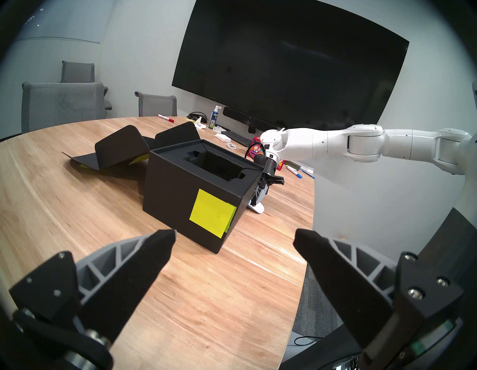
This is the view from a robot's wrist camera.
> Jaw opening for the yellow-green sticky note @ (x=212, y=213)?
0.080 m.
> Work out how far the yellow-green sticky note @ (x=212, y=213) is from the camera's viewpoint.
0.348 m.
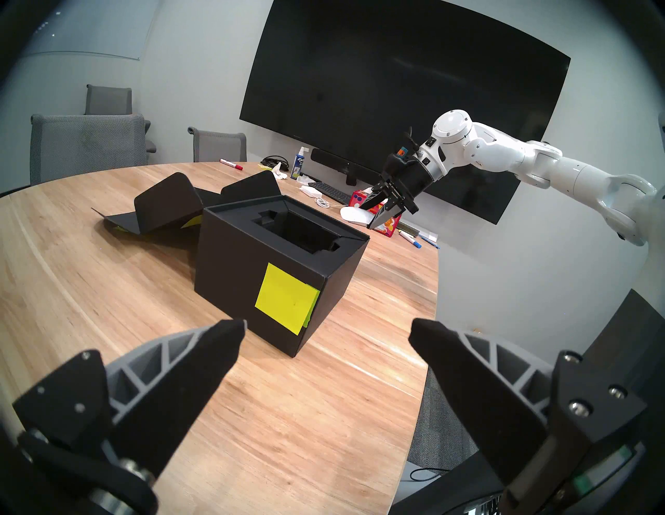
> Jaw opening for the yellow sticky note @ (x=285, y=299)?
0.082 m.
> Work out how far the box @ (x=276, y=262) is from the camera's viewpoint.
0.337 m.
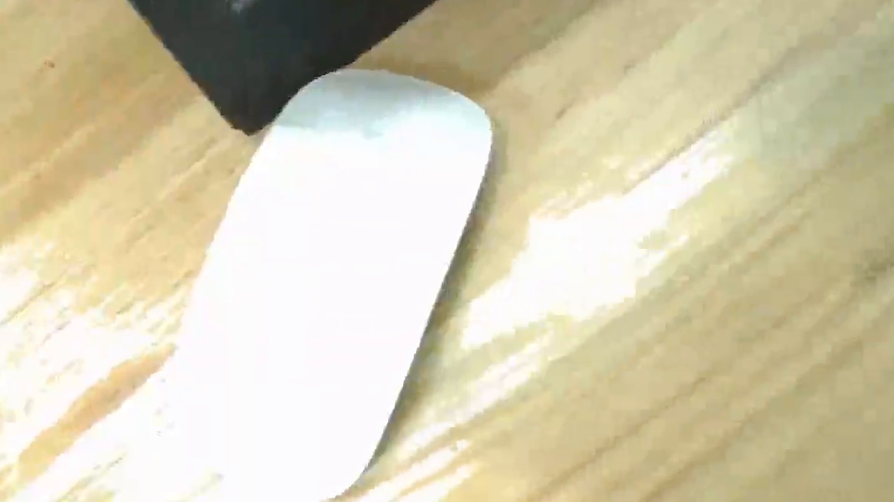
> Jaw opening for the white mouse?
0.058 m.
> Work out how far the white mouse is from the camera's viewpoint.
0.194 m.
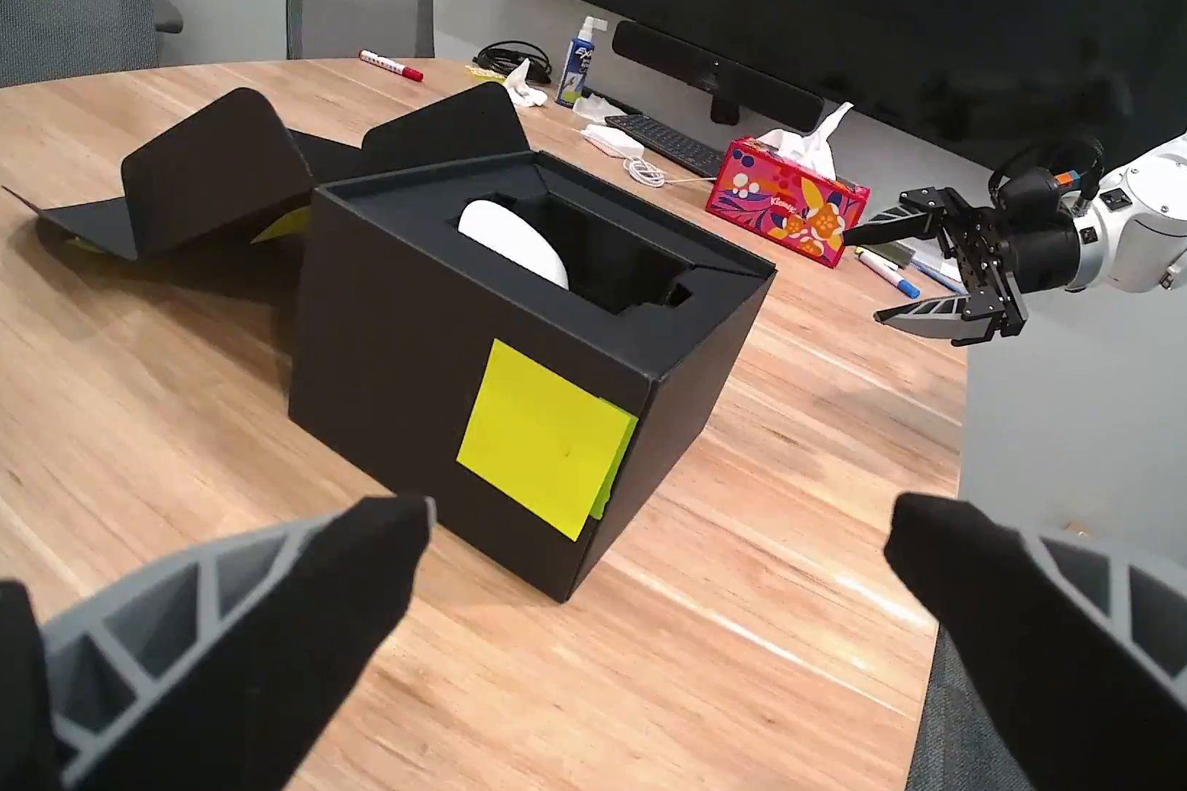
> Work out how far the yellow-green sticky note @ (x=541, y=440) is from the camera's viewpoint.
0.343 m.
